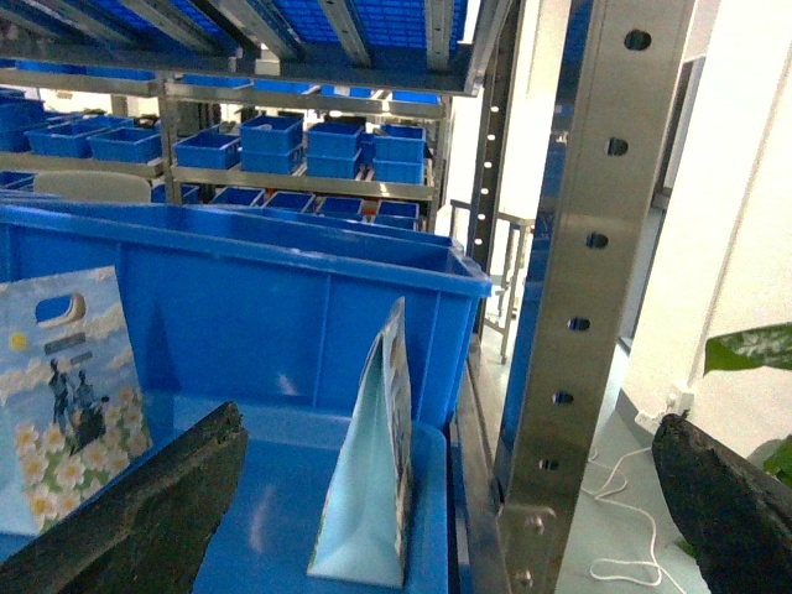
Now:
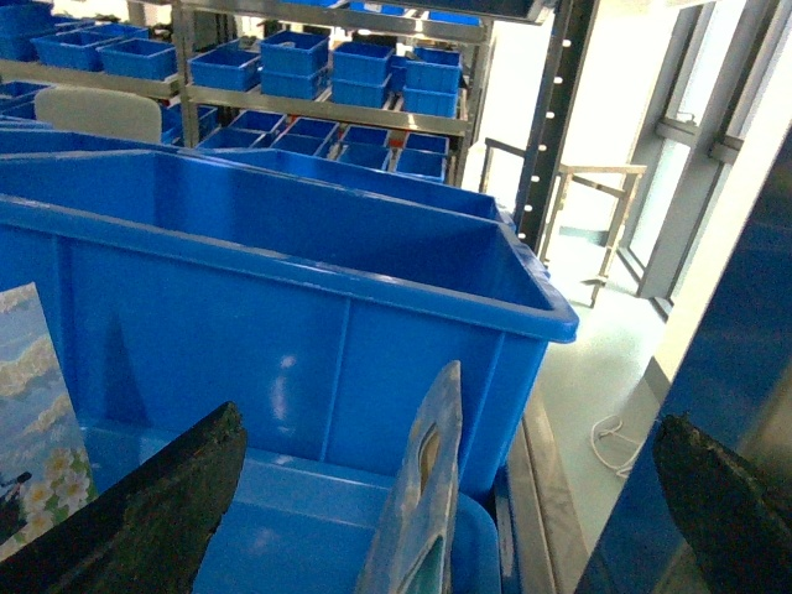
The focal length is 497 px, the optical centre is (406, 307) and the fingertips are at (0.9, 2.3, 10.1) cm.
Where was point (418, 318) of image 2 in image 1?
[380, 287]
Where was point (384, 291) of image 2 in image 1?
[354, 267]
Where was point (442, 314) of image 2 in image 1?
[396, 282]
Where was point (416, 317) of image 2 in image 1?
[378, 286]
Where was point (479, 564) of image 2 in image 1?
[431, 462]
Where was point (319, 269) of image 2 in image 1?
[308, 254]
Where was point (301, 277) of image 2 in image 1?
[294, 260]
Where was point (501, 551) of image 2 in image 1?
[450, 456]
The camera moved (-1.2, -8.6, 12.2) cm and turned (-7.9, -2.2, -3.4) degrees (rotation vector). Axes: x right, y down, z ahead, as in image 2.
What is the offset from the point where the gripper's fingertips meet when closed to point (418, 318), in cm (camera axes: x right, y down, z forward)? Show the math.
In image 1: (380, 287)
Lens distortion: small
Without the rotation = (380, 287) rotated by (7.9, 2.2, 3.4) degrees = (402, 217)
Disparity in y = 217 - 318 = -101 px
Pixels from centre = 217 - 307 = -90 px
Depth = (focal length × move down - pixels from centre × move ahead) / disparity = (497 × (-8.6) - (-90) × 12.2) / (-101) = (-4274.2 - (-1098)) / (-101) = -3176.2 / (-101) = 31.4 cm
Right of the camera = (x - centre x) × depth / focal length = (418 - 406) × 31.4 / 497 = 0.8 cm
Down from the camera = (y - centre y) × depth / focal length = (318 - 307) × 31.4 / 497 = 0.7 cm
From the fingertips = (right, down, depth) - fingertips = (0.8, 0.7, 31.4) - (0.9, 2.3, 10.1) = (-0.1, -1.6, 21.3) cm
Would closing now pinch that exact spot? no
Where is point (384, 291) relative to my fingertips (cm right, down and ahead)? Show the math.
In image 1: (354, 267)
Lens distortion: small
Without the rotation = (354, 267) rotated by (7.9, 2.2, 3.4) degrees = (377, 195)
Disparity in y = 195 - 291 = -96 px
Pixels from centre = 195 - 307 = -112 px
Depth = (focal length × move down - pixels from centre × move ahead) / disparity = (497 × (-8.6) - (-112) × 12.2) / (-96) = (-4274.2 - (-1366.4)) / (-96) = -2907.8 / (-96) = 30.3 cm
Right of the camera = (x - centre x) × depth / focal length = (384 - 406) × 30.3 / 497 = -1.3 cm
Down from the camera = (y - centre y) × depth / focal length = (291 - 307) × 30.3 / 497 = -1.0 cm
From the fingertips = (right, down, depth) - fingertips = (-1.3, -1.0, 30.3) - (0.9, 2.3, 10.1) = (-2.2, -3.3, 20.2) cm
Would closing now pinch that exact spot? no
